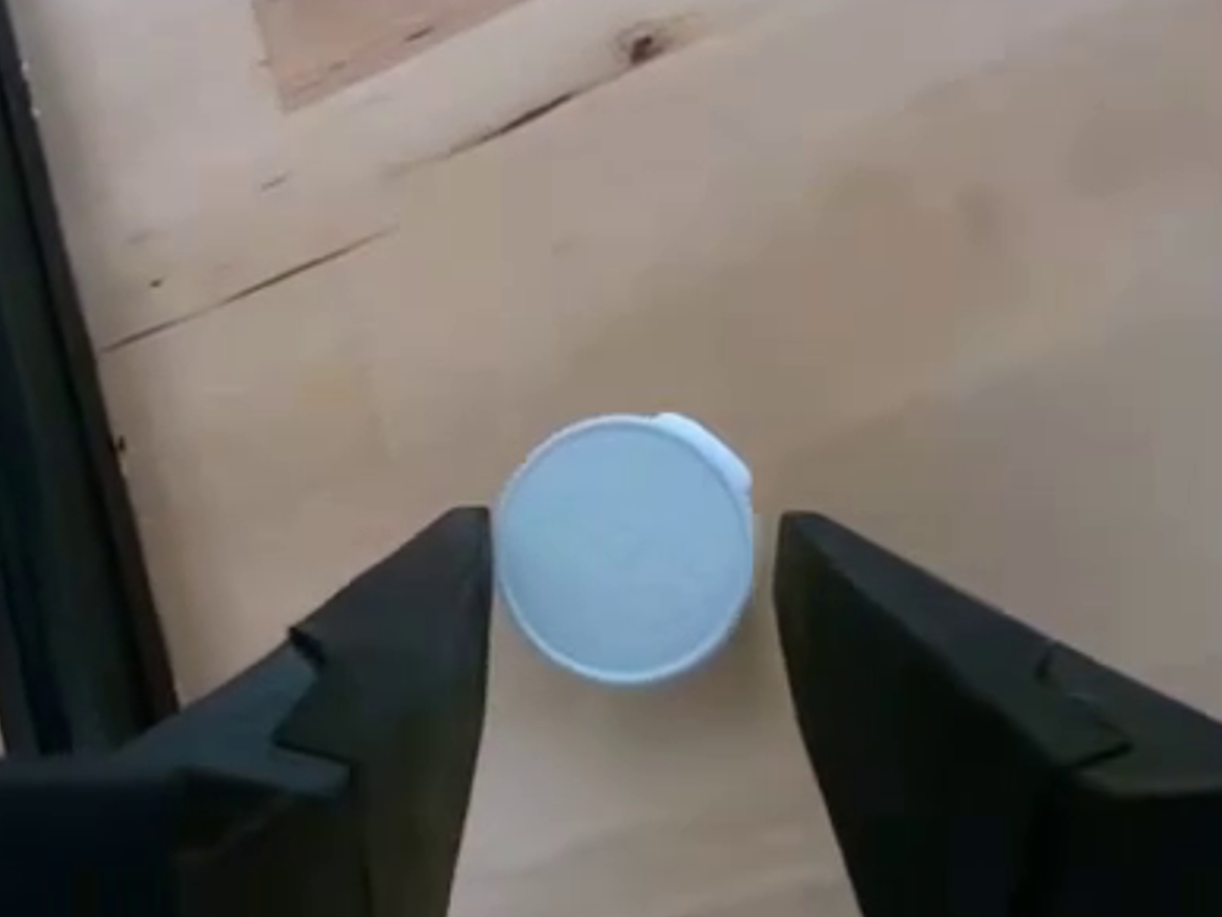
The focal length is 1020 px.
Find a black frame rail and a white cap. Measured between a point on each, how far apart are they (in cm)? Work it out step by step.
Black frame rail: at (17, 282), depth: about 18.3 cm
White cap: at (625, 549), depth: about 10.3 cm
Difference across the image: about 11.0 cm
Depth difference = 18.3 - 10.3 = 8.0 cm
Distance = sqrt(difference across the image^2 + depth difference^2) = sqrt(11.0^2 + 8.0^2) = 13.6 cm
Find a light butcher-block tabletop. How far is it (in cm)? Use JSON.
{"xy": [1056, 184], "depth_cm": 15.5}
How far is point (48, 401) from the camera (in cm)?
18.0
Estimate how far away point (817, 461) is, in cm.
15.9
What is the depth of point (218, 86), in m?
0.195
